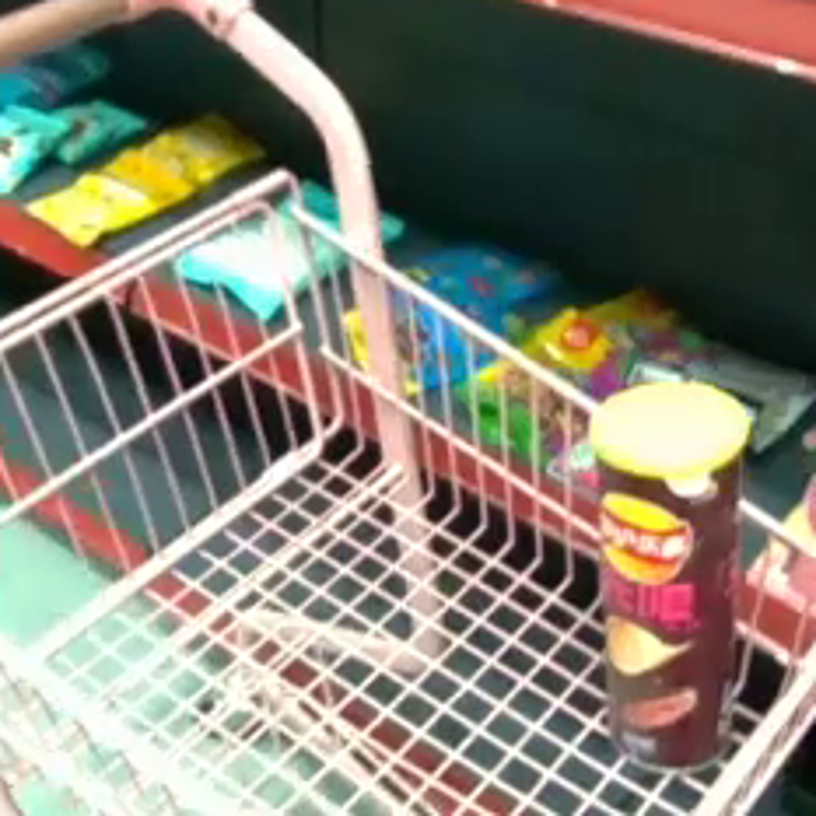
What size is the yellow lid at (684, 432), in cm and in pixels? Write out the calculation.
True span ~ 6.7 cm
Edge pixels: (590, 432), (747, 432)
Span in pixels = 747 - 590 = 157 px
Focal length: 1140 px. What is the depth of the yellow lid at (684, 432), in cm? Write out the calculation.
Distance from the camera = focal length * true span / span in pixels = 1140 * 6.7 / 157 = 48.6 cm
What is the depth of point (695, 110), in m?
0.96
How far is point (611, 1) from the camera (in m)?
0.66
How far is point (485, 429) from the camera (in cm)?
95.1
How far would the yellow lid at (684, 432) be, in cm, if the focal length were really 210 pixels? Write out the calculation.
Distance from the camera = focal length * true span / span in pixels = 210 * 6.7 / 157 = 9.0 cm
